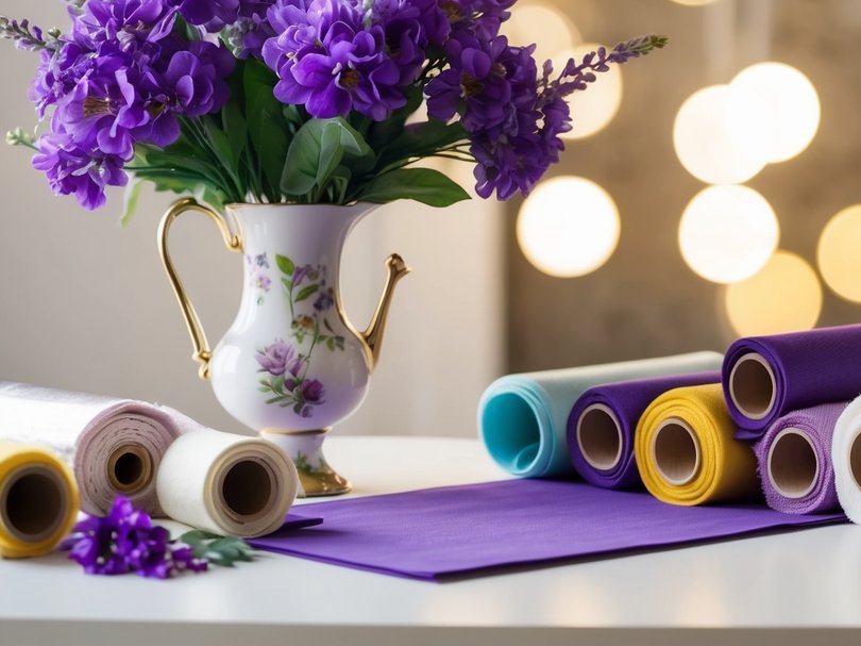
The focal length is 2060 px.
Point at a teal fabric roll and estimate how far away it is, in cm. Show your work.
Location: (551, 402)
Edges: (484, 441), (710, 350)
Apparent span = √((710 - 484)² + (441 - 350)²) = 244 px
Real span ≈ 17.6 cm
Depth = focal length × real span / apparent span = 2060 × 17.6 / 244 = 148.6 cm
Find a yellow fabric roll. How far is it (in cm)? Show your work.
Location: (694, 450)
Edges: (652, 403), (739, 498)
Apparent span = √((739 - 652)² + (498 - 403)²) = 129 px
Real span ≈ 8.4 cm
Depth = focal length × real span / apparent span = 2060 × 8.4 / 129 = 134.1 cm
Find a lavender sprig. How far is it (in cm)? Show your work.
Location: (592, 67)
Edges: (538, 92), (664, 37)
Apparent span = √((664 - 538)² + (92 - 37)²) = 137 px
Real span ≈ 9.5 cm
Depth = focal length × real span / apparent span = 2060 × 9.5 / 137 = 142.8 cm
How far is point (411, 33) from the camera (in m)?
1.33
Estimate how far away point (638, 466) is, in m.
1.39
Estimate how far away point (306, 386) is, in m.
1.36
